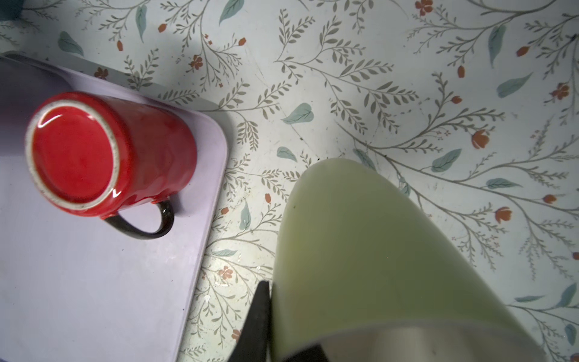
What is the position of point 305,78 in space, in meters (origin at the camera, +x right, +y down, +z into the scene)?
(0.026, -0.091, 0.200)

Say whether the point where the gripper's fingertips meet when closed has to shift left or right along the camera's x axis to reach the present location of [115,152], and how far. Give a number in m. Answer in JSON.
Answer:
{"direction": "left", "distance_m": 0.105}

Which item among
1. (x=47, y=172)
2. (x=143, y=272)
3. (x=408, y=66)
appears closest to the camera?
(x=47, y=172)

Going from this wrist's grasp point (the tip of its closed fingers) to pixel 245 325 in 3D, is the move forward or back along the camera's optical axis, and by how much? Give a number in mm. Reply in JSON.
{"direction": "back", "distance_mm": 27}

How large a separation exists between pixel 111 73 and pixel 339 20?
240 mm

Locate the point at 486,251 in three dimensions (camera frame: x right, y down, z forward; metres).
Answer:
(0.209, 0.070, 0.204)

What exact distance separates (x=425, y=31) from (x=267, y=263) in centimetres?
26.5

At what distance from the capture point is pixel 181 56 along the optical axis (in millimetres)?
209

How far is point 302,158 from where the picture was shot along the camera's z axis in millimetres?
210

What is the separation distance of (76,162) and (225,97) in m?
0.13

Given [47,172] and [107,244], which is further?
[107,244]

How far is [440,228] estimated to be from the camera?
0.21 metres

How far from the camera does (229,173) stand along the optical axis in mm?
219

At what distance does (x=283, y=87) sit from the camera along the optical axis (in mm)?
203

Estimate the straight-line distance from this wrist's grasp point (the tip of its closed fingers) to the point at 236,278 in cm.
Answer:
15.7

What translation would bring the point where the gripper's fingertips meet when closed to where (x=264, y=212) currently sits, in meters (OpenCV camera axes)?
(-0.014, -0.014, 0.126)

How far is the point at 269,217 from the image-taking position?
0.723 ft

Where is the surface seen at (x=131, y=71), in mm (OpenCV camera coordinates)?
(-157, -104, 215)

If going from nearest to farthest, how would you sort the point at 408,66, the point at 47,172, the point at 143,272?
the point at 47,172
the point at 408,66
the point at 143,272

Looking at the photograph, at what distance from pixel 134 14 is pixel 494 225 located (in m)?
0.41

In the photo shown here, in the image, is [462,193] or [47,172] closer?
[47,172]

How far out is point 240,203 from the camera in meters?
0.22

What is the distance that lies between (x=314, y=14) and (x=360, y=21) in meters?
0.04

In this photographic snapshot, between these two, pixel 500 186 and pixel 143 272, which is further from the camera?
pixel 143 272

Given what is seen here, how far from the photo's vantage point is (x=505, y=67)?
7.25 inches

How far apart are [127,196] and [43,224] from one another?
0.672 ft

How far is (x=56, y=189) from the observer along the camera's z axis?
14.1 cm
